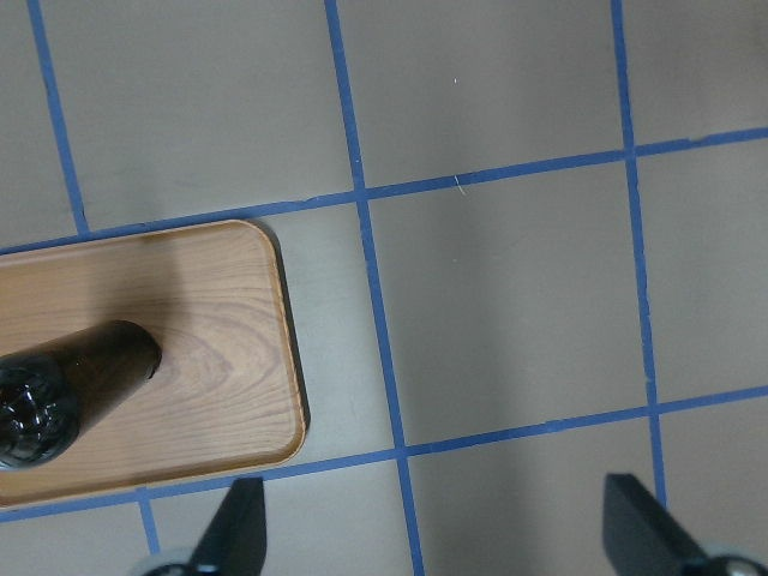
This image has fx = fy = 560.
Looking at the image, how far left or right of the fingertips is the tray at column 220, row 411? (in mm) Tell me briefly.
It's 164 mm left.
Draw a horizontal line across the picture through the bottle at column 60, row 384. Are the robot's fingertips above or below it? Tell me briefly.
The robot's fingertips appear below the bottle at column 60, row 384 in the picture.
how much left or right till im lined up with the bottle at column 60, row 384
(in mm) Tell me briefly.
About 213 mm left.
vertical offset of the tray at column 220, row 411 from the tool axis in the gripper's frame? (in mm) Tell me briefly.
The gripper should go 89 mm down.
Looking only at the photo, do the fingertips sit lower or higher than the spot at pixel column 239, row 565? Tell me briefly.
In the photo, the fingertips appear higher than the spot at pixel column 239, row 565.
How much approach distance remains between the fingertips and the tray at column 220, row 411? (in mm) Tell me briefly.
336 mm forward.
